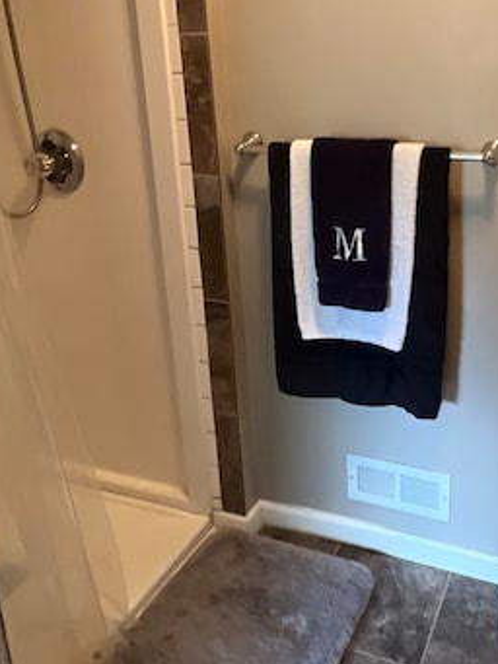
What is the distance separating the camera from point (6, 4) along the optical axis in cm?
181

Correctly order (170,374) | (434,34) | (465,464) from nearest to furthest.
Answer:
(434,34)
(465,464)
(170,374)

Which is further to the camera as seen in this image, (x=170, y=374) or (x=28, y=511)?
(x=170, y=374)

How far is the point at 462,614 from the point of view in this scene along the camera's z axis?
177cm

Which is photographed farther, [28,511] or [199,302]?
[199,302]

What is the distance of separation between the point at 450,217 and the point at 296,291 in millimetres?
397

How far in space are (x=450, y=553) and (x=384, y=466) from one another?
0.30 m

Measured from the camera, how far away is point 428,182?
142cm

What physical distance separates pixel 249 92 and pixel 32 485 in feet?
3.08

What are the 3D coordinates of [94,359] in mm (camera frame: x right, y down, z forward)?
(-421, 63, 2188)

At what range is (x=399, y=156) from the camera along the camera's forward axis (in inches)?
56.2

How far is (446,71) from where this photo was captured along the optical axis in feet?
4.52

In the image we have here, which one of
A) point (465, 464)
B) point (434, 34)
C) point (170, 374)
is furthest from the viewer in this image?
point (170, 374)

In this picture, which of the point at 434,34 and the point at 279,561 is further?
the point at 279,561

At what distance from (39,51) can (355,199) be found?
0.93m

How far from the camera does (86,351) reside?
219 cm

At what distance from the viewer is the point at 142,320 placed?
2.03 meters

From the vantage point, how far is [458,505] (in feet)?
5.92

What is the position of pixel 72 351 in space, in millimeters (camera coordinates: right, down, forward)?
(-487, 40, 2219)

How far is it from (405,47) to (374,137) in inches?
8.1

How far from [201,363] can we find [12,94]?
854 mm

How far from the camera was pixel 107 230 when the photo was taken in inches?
77.6

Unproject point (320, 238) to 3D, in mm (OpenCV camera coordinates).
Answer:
(166, -214, 1562)
